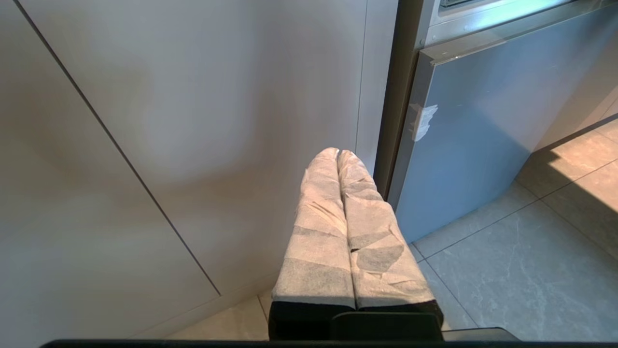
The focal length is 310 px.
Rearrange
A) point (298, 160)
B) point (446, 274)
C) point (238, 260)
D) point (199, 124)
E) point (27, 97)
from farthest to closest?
point (446, 274) → point (238, 260) → point (298, 160) → point (199, 124) → point (27, 97)

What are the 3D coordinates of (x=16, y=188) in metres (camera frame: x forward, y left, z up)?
(0.476, 0.428, -0.020)

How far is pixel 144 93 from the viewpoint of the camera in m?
0.466

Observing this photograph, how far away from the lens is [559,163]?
1.412 meters

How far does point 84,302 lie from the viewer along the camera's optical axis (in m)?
0.716

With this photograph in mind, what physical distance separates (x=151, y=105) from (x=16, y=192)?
0.782 ft

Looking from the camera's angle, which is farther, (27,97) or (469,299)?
(469,299)

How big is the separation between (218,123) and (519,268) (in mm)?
1151

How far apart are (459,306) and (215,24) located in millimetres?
1089

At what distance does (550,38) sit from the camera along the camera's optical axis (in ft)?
2.271

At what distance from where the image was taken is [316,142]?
70.7cm

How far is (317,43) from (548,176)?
1.344 meters

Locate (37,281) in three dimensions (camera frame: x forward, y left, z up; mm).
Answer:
(612, 511, -205)

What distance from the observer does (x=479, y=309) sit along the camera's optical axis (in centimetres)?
104.1

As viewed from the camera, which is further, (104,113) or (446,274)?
(446,274)

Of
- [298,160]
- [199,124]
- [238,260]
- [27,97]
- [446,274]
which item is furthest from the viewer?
[446,274]

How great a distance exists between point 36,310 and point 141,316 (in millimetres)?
249

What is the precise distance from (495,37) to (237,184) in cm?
60.9

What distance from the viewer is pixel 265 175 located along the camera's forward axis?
27.71 inches

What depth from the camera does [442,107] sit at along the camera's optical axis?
68.2cm

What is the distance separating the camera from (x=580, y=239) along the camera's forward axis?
118.0 centimetres

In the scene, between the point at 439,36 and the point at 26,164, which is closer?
the point at 26,164

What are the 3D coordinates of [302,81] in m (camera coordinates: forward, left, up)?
(0.580, 0.007, 0.169)
